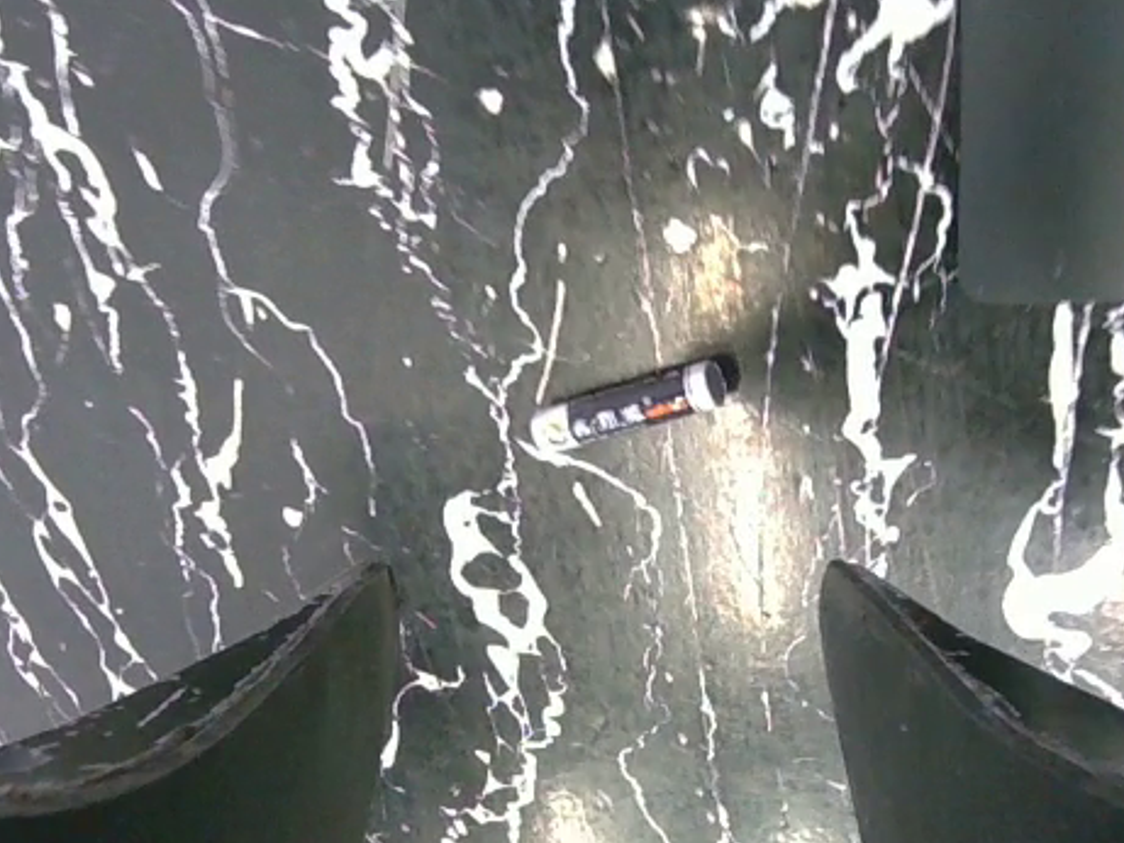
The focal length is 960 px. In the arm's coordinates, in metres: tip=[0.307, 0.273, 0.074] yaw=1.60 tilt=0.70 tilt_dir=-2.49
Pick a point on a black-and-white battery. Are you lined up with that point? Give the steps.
Black-and-white battery: at (681, 391)
Where the gripper would land if lowered straight down: (743, 477)
Gap right in the picture ≈ -0.009 m
Gap up in the picture ≈ 0.020 m
Picture right, in the arm's axes = (cos(yaw), sin(yaw)) = (cos(1.60), sin(1.60)) = (-0.029, 1.000)
Picture up, in the arm's axes = (-sin(yaw), cos(yaw)) = (-1.000, -0.029)
Move = gap right × picture right + gap up × picture up = -0.009 × (-0.029, 1.000) + 0.020 × (-1.000, -0.029) = (-0.020, -0.010) m
New position = tip + move = (0.307, 0.273) + (-0.020, -0.010) = (0.287, 0.263) m
Length of the move = √((-0.020)² + (-0.010)²) = 0.022 m
Lined up (within 0.02 m)? 0.022 ≥ 0.02, so no
